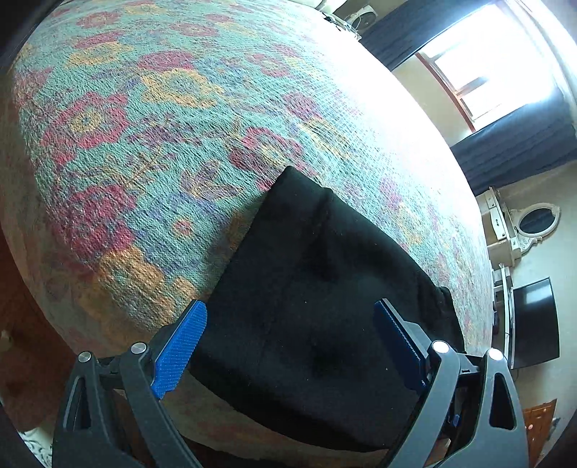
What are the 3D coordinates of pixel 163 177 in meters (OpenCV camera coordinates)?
(-0.079, -0.040, 0.118)

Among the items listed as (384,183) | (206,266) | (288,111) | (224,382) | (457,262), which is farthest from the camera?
(457,262)

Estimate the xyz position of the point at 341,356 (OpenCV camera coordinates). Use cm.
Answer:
(3.4, 7.6, 12.7)

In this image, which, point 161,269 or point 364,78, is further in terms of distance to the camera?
point 364,78

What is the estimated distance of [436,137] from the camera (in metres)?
0.854

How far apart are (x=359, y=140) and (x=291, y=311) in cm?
26.0

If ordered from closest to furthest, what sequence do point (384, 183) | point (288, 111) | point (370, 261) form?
point (370, 261), point (288, 111), point (384, 183)

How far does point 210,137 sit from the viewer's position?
147 millimetres

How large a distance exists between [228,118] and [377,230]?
0.158 m

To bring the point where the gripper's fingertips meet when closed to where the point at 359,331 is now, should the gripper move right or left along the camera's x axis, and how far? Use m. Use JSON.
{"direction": "right", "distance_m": 0.049}

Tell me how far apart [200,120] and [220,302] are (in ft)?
0.444

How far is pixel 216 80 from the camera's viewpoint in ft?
0.556

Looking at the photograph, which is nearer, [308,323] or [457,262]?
[308,323]

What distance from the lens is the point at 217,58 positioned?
0.180 m

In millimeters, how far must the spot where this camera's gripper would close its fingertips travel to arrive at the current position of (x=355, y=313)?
51

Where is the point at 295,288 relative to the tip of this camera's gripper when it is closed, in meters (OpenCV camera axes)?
(0.004, -0.006, 0.001)

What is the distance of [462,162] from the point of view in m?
2.139

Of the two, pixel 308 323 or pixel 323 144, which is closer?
pixel 308 323

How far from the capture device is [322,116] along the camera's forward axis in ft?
0.825

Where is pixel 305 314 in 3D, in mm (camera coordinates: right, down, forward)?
(10, 45, 128)

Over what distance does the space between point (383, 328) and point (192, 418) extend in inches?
4.64

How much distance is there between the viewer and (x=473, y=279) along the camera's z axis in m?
0.486

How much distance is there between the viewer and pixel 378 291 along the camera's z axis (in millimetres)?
166

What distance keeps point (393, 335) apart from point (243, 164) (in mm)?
149

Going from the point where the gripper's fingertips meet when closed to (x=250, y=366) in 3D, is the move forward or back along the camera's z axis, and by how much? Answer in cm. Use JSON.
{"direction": "back", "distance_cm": 3.0}

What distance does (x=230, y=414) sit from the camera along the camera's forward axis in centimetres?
10.0

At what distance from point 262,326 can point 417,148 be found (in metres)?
0.596
